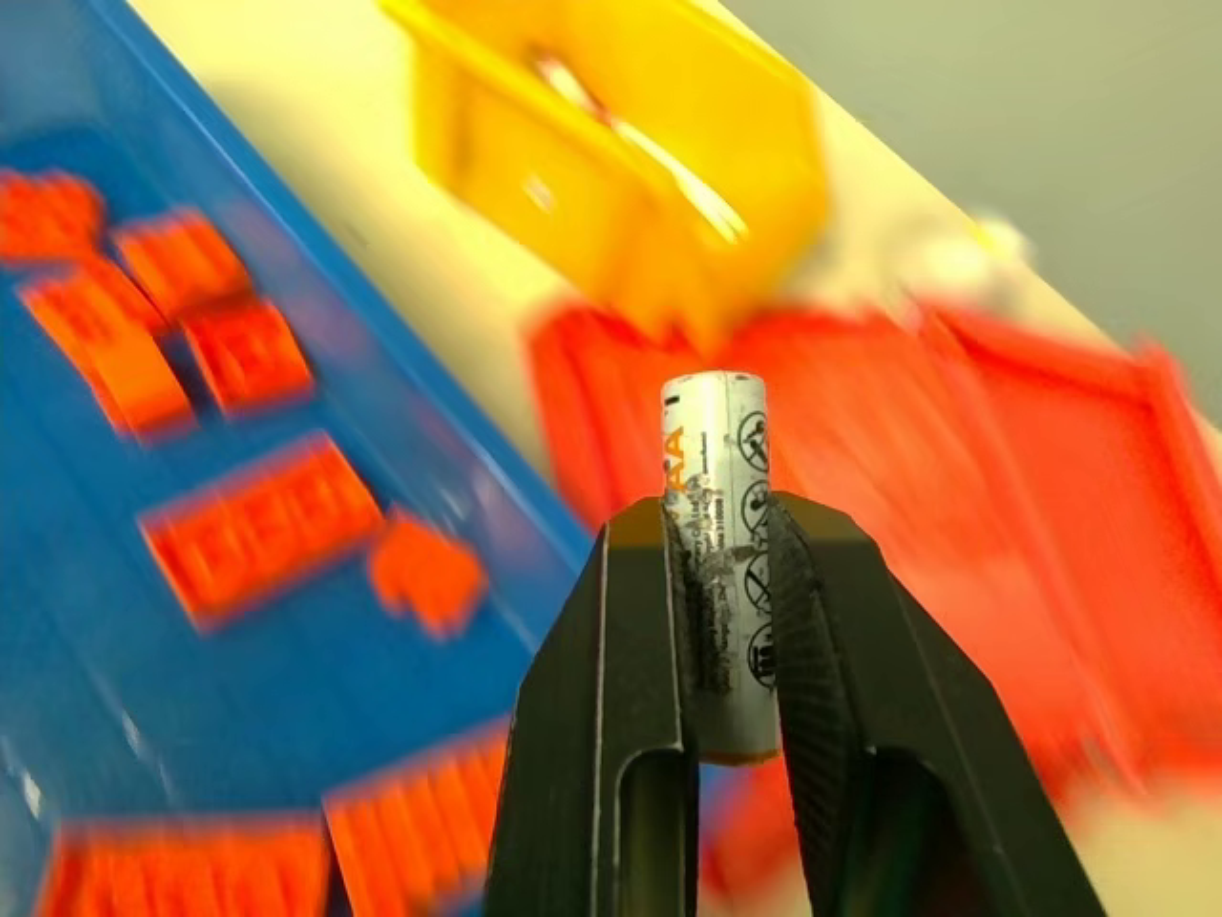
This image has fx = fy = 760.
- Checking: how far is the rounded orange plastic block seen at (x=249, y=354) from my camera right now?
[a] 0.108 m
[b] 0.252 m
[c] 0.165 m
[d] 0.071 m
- [b] 0.252 m
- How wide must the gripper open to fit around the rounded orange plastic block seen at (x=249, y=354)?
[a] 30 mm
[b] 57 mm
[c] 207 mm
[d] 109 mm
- [a] 30 mm
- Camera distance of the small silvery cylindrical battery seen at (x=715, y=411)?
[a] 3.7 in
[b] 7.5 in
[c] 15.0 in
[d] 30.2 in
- [a] 3.7 in
